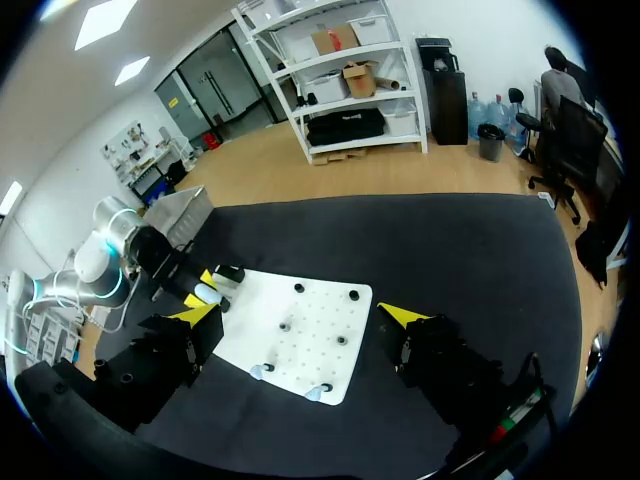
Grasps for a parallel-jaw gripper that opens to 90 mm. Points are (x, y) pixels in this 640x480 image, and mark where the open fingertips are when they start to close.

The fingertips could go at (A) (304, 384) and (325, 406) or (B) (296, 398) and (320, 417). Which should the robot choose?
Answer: A

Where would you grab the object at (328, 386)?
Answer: [[306, 378], [329, 407]]

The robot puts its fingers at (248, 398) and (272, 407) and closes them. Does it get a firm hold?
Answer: No

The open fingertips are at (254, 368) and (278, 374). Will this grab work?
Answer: Yes

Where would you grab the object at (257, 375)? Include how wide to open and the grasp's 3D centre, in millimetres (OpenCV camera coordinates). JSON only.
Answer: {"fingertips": [[259, 387], [270, 354]], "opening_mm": 49, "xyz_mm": [-54, 175, 226]}

